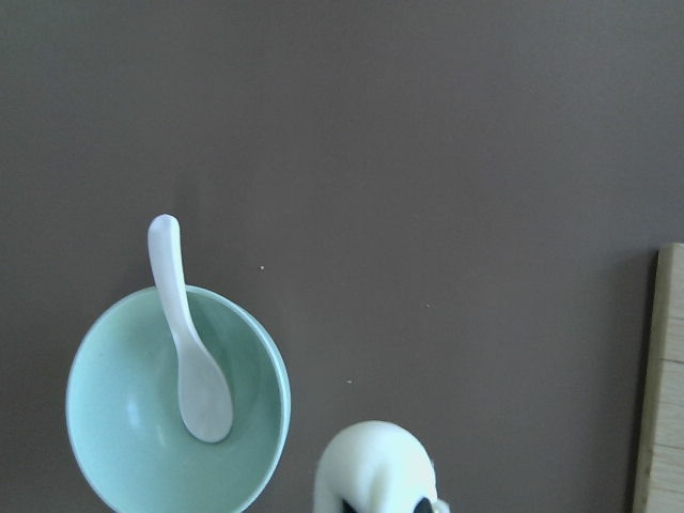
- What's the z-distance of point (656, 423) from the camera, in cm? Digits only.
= 27.6
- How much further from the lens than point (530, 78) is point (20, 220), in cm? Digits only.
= 6.3
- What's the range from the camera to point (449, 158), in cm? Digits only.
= 31.5
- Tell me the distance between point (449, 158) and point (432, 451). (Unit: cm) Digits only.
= 18.2
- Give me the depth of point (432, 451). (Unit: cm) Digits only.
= 29.9
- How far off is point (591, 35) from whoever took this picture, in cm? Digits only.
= 30.5
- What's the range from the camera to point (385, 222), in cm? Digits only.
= 31.8
